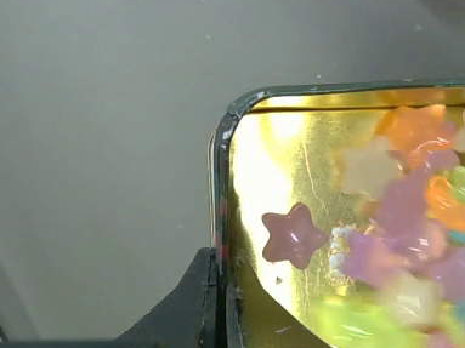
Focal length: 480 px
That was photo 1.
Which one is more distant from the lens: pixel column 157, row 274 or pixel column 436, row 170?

pixel column 157, row 274

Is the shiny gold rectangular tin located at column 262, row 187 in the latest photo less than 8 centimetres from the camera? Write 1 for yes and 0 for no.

0

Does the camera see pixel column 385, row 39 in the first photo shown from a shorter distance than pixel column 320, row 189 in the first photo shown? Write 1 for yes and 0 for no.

0

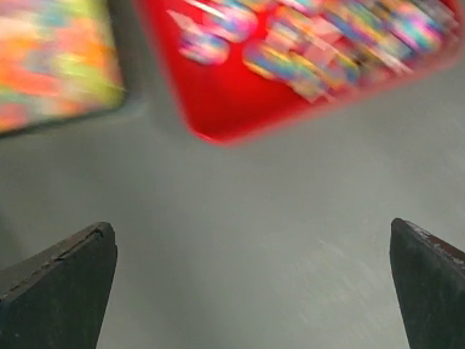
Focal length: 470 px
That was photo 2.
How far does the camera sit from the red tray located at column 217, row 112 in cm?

approx. 35.5 centimetres

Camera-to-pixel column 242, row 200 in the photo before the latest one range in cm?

approx. 15.3 centimetres

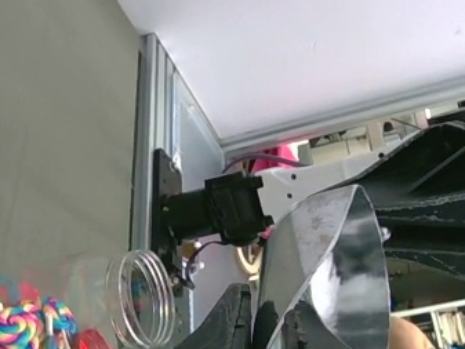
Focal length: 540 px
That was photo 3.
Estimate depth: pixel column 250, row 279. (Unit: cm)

approx. 99.4 centimetres

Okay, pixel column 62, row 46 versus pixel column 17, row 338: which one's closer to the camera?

pixel column 17, row 338

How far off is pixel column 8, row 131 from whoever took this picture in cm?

approx. 45.4 centimetres

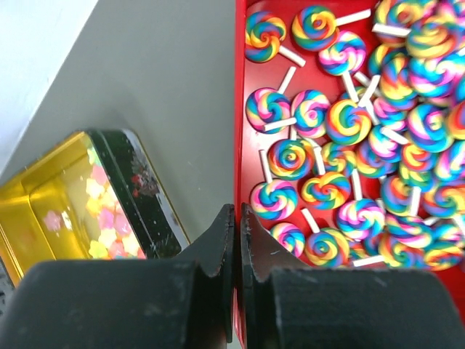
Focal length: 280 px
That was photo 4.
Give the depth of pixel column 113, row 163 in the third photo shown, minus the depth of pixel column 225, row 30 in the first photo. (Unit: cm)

33.9 centimetres

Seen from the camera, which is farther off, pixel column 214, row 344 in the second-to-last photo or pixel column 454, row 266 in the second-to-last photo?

pixel column 454, row 266 in the second-to-last photo

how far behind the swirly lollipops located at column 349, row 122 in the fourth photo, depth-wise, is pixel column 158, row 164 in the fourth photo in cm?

approx. 10.3 centimetres

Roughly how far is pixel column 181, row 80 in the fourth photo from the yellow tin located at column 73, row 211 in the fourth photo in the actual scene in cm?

approx. 18.6 centimetres

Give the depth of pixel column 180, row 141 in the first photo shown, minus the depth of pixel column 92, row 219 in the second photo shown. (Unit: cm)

-7.0 centimetres

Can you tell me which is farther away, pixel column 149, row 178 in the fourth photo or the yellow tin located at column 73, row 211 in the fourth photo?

the yellow tin located at column 73, row 211 in the fourth photo

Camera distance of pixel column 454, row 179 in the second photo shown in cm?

approx. 34.3 centimetres

